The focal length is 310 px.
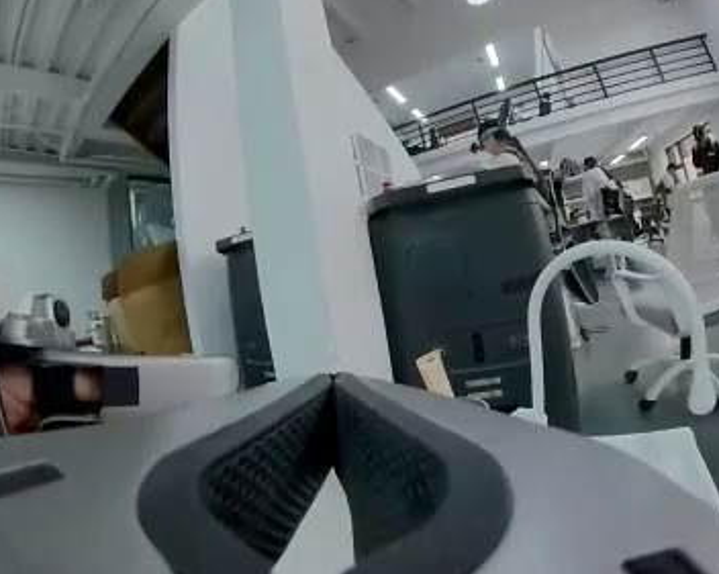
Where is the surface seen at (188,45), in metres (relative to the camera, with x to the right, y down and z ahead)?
(-0.956, -1.319, 1.243)

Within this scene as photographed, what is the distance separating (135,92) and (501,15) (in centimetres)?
598.9

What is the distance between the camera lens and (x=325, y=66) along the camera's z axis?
0.733 m

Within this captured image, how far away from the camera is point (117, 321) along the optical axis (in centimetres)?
136.4

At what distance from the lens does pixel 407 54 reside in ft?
16.321

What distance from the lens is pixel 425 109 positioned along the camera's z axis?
19.730 feet

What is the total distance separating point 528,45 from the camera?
172.04 inches

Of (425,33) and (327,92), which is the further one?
(425,33)

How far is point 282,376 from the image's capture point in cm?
74.4

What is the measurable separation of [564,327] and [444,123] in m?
6.019

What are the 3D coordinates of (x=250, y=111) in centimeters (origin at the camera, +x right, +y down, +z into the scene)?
(-27.5, -43.7, 66.4)

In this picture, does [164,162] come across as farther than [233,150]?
Yes

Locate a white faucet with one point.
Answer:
[701,380]

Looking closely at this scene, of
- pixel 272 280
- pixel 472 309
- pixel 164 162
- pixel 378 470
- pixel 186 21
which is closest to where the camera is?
pixel 378 470

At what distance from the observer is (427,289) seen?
0.845 m

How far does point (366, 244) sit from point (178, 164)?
1.088m

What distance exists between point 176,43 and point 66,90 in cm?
122.8

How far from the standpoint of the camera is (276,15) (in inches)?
23.01
